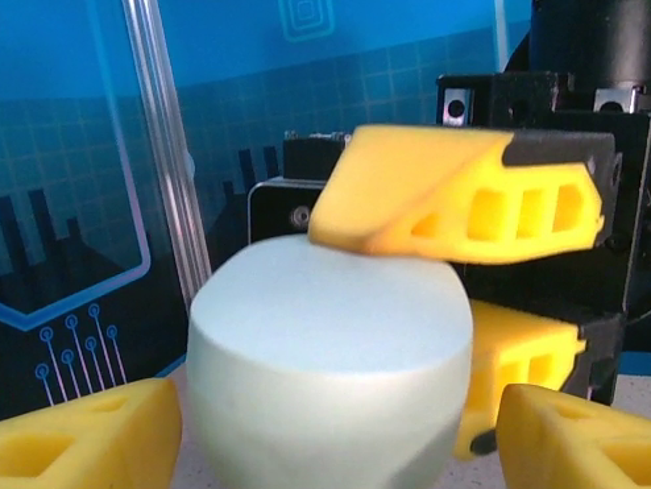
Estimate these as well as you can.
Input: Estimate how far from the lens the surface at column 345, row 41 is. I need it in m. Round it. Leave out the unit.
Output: 0.67
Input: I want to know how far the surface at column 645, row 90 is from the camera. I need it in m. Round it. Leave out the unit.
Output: 0.18
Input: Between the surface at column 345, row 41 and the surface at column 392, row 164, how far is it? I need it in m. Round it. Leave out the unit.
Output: 0.62
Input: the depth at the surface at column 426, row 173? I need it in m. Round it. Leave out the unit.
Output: 0.09
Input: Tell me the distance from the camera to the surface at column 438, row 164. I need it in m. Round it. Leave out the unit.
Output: 0.09
